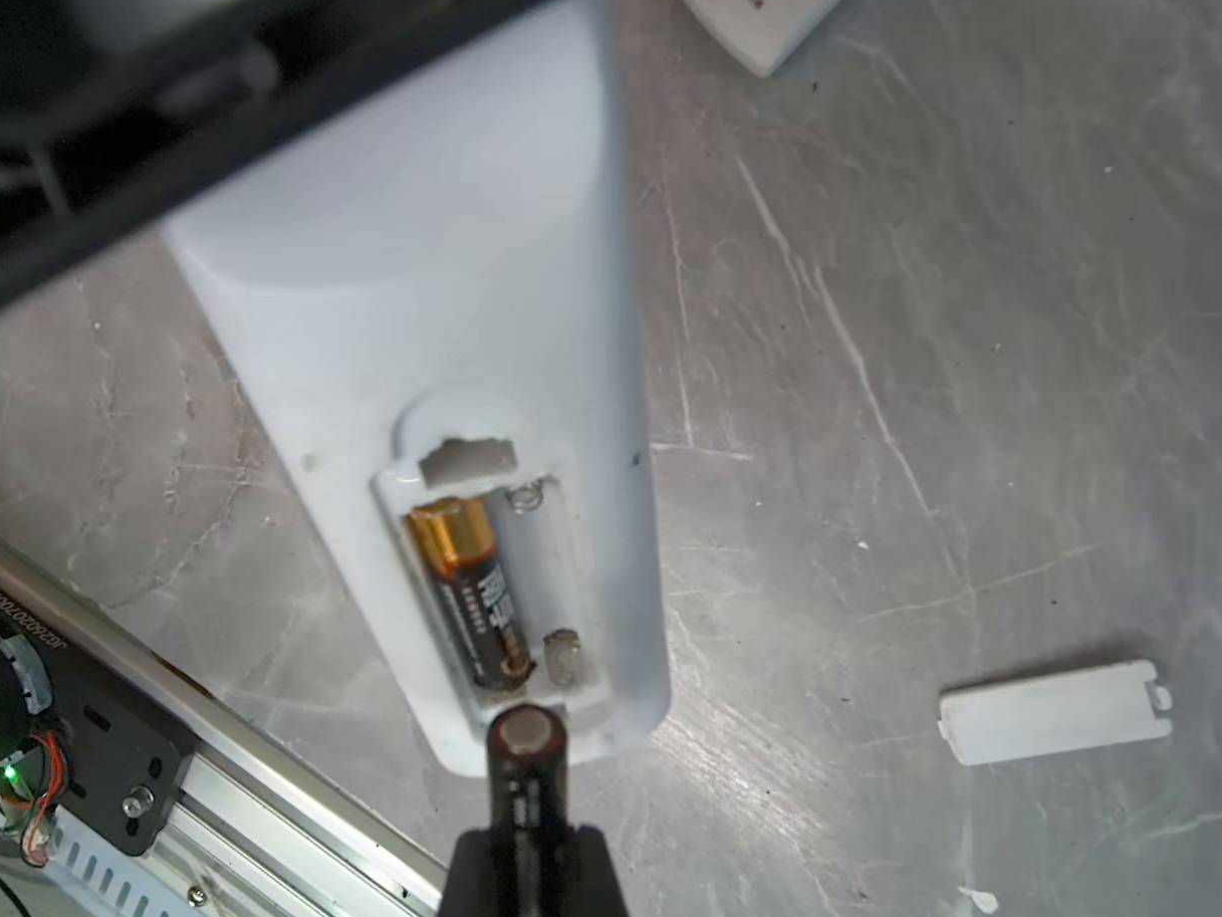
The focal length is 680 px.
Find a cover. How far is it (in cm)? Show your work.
Position in the image: (1052, 713)
Edges: (1050, 676), (1061, 751)
Size in pixels = sqrt((1061 - 1050)^2 + (751 - 676)^2) = 76 px
Actual size: about 2.4 cm
Depth = focal length * actual size / size in pixels = 680 * 2.4 / 76 = 21.5 cm
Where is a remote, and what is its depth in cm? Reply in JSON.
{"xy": [443, 311], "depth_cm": 7.2}
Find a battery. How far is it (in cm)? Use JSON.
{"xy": [525, 790], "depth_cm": 8.6}
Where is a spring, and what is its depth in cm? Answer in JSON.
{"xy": [525, 497], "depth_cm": 9.0}
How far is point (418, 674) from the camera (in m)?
0.108
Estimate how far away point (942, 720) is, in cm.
22.9
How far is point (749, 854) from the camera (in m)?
0.256
